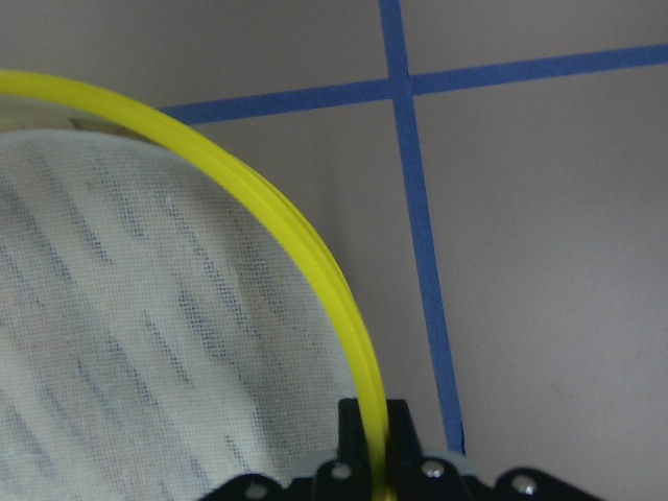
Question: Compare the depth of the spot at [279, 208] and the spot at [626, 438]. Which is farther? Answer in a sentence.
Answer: Seen from the camera, of the spot at [279, 208] and the spot at [626, 438] the further one is the spot at [626, 438].

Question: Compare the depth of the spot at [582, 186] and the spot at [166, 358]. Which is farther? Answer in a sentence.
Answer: Seen from the camera, of the spot at [582, 186] and the spot at [166, 358] the further one is the spot at [582, 186].

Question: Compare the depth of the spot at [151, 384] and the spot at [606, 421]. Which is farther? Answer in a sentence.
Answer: Seen from the camera, of the spot at [151, 384] and the spot at [606, 421] the further one is the spot at [606, 421].

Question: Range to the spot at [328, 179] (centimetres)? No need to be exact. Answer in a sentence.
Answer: The spot at [328, 179] appears at a camera distance of 23cm.

